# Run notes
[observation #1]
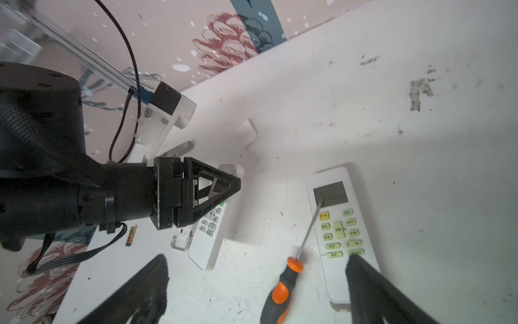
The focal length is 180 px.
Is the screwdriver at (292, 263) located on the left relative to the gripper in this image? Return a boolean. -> False
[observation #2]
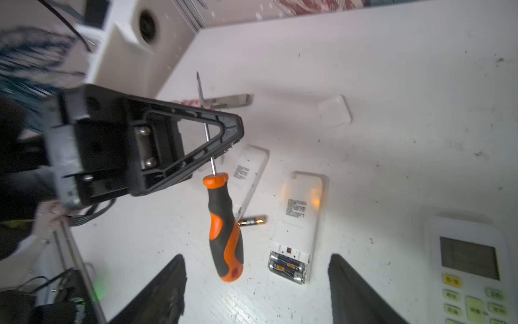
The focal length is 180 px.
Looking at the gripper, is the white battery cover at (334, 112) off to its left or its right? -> Right.
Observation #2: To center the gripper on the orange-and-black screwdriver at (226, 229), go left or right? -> Left.
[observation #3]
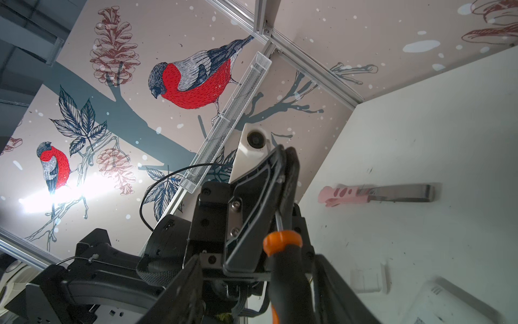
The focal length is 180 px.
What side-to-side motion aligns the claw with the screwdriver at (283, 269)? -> 1.2 cm to the right.
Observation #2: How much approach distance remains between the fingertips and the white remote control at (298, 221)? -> Around 11.5 cm.
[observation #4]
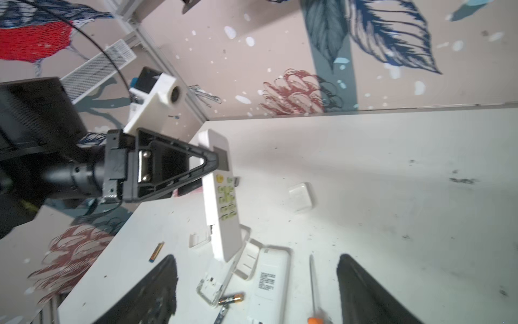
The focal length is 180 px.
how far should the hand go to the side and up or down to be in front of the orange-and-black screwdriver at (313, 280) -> 8.5 cm to the right and 18.4 cm down.
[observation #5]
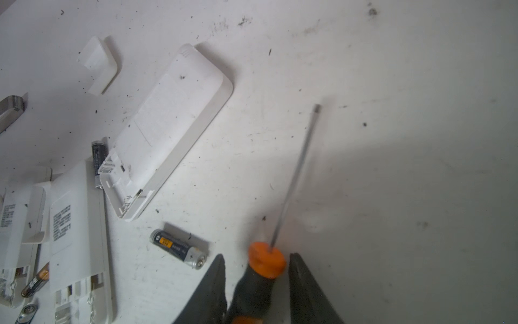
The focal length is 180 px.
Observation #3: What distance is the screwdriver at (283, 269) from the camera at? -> Around 7.8 cm.
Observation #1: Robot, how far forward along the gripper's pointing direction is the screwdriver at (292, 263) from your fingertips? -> Around 7.3 cm.
